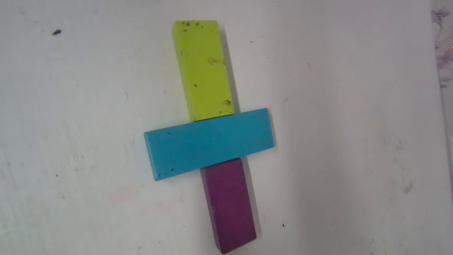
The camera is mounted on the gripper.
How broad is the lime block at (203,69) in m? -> ~0.033 metres.
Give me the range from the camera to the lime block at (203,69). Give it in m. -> ~0.157 metres.
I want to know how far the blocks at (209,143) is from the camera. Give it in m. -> ~0.159 metres.
